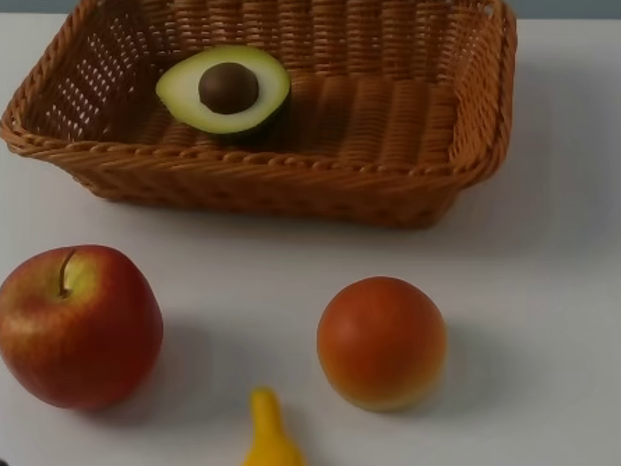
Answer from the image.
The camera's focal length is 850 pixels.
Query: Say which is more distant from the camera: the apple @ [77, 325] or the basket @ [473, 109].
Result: The basket.
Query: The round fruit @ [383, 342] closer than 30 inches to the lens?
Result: Yep.
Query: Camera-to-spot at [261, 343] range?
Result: 18.3 inches.
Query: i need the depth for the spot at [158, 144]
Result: 23.2 inches.
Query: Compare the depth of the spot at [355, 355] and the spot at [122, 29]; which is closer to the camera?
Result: The spot at [355, 355].
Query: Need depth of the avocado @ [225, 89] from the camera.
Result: 21.8 inches.
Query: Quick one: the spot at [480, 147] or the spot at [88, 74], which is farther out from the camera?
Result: The spot at [88, 74].
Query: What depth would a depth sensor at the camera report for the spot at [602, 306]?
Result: 18.5 inches.
